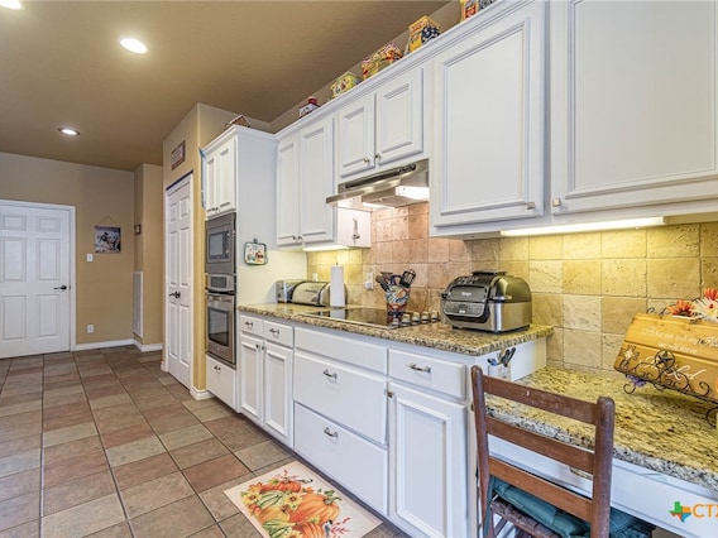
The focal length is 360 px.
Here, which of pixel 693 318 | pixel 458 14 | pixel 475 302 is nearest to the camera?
pixel 693 318

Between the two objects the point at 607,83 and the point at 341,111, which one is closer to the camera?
the point at 607,83

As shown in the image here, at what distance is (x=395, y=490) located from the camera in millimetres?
1555

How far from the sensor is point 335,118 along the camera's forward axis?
7.59ft

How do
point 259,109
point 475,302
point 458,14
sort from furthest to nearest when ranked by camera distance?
point 259,109 > point 458,14 > point 475,302

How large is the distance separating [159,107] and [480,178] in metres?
3.35

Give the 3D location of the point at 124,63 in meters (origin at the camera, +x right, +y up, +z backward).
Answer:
(-1.76, 1.55, -2.77)

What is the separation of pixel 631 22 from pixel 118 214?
6606 mm

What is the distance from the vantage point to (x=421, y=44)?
71.2 inches

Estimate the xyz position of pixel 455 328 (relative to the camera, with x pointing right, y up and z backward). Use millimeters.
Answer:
(443, -274, -1616)

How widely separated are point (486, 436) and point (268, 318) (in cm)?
172

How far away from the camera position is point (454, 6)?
2.05m

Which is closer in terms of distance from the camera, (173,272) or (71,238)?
(173,272)

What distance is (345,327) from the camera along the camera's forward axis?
1786 mm

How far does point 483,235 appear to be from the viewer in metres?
1.73

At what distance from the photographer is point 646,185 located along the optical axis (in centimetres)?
107

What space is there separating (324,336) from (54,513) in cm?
156

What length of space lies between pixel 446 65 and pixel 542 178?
2.44ft

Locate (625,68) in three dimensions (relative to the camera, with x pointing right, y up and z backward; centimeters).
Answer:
(85, 64, -111)

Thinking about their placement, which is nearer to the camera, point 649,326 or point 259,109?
point 649,326

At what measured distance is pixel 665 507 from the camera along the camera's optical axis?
86 centimetres

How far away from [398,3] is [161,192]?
4692 mm

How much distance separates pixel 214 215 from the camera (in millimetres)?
3198
